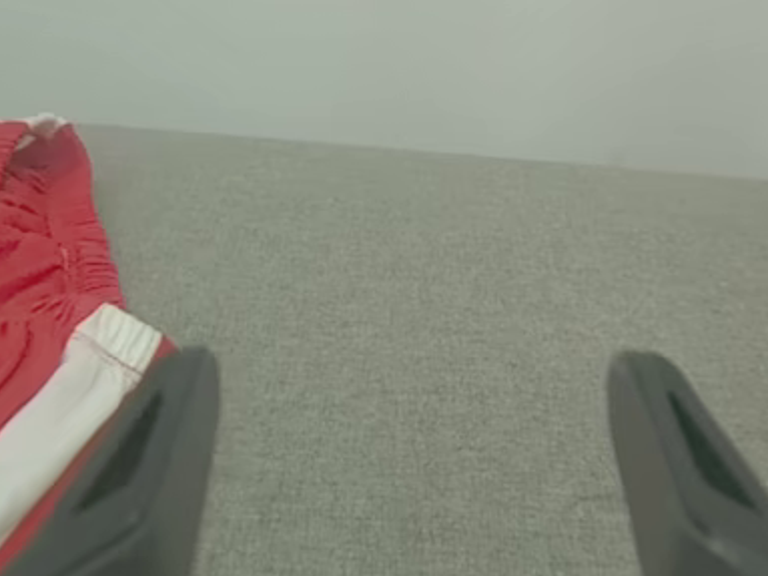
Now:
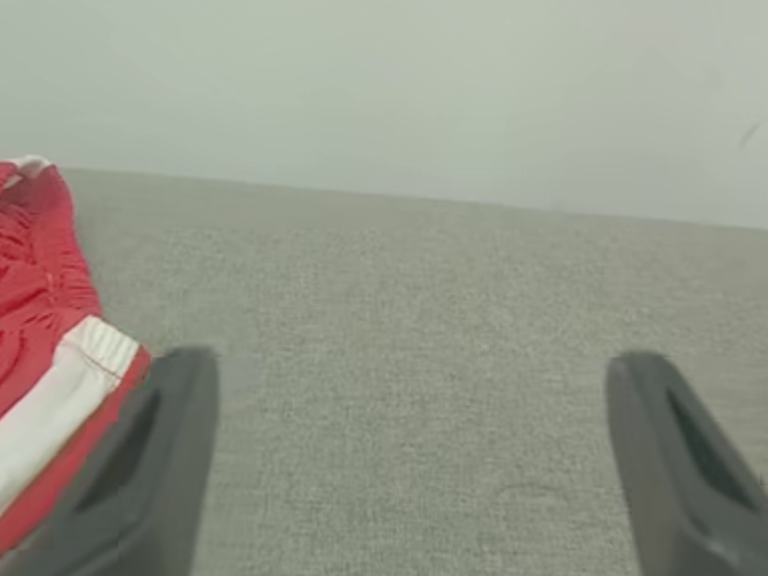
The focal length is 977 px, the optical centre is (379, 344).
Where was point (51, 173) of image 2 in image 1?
[67, 133]
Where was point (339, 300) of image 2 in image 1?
[385, 275]
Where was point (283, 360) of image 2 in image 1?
[324, 347]
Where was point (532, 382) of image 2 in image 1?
[604, 372]
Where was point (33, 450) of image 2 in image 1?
[42, 463]
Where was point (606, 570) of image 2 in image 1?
out of view
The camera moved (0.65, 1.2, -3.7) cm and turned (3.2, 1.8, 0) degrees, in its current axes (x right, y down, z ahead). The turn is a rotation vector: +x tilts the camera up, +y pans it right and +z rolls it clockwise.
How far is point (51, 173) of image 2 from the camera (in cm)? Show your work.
Same point in image 1: (67, 133)
Lens distortion: small
Without the rotation = (67, 133) rotated by (-3.2, -1.8, 0) degrees = (36, 188)
Disparity in x = 36 - 51 = -15 px
Pixels from centre = 36 - 379 = -343 px
Depth = (focal length × move right - pixels from centre × move ahead) / disparity = (977 × 0.65 - (-343) × (-3.7)) / (-15) = (635.05 - 1269.1) / (-15) = -634.05 / (-15) = 42.3 cm
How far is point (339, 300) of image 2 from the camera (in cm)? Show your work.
Same point in image 1: (385, 275)
Lens distortion: small
Without the rotation = (385, 275) rotated by (-3.2, -1.8, 0) degrees = (354, 330)
Disparity in y = 330 - 300 = 30 px
Pixels from centre = 330 - 344 = -14 px
Depth = (focal length × move down - pixels from centre × move ahead) / disparity = (977 × 1.2 - (-14) × (-3.7)) / 30 = (1172.4 - 51.8) / 30 = 1120.6 / 30 = 37.4 cm
